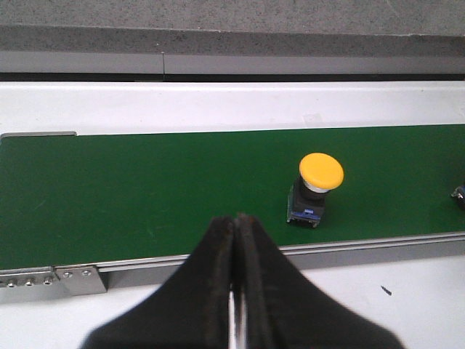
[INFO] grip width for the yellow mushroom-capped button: 3.7 centimetres
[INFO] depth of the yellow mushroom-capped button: 30.6 centimetres
